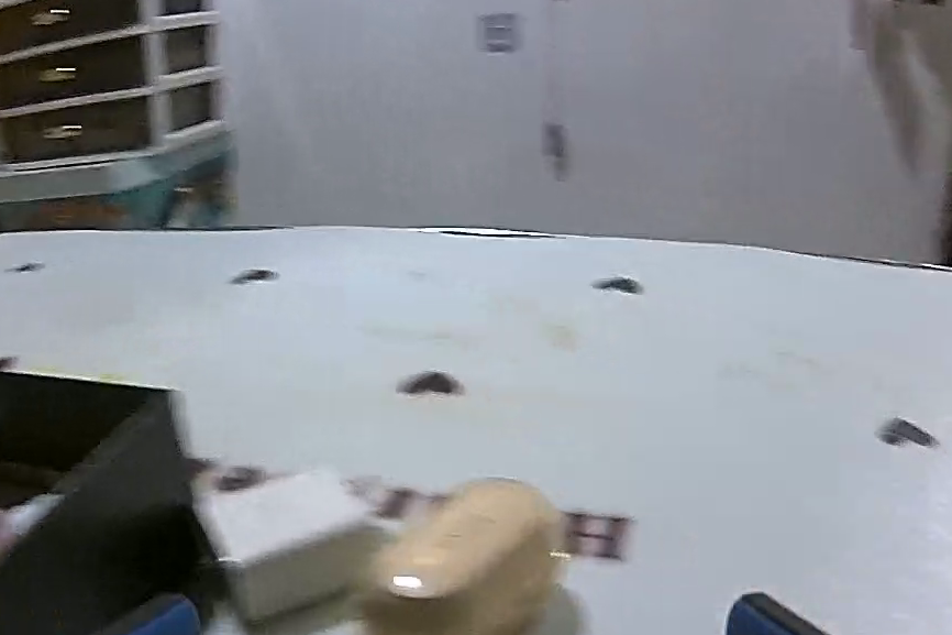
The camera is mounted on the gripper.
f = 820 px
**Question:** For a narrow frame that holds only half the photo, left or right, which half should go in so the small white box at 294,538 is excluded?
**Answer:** Right.

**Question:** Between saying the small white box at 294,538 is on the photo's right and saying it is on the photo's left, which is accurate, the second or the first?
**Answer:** The second.

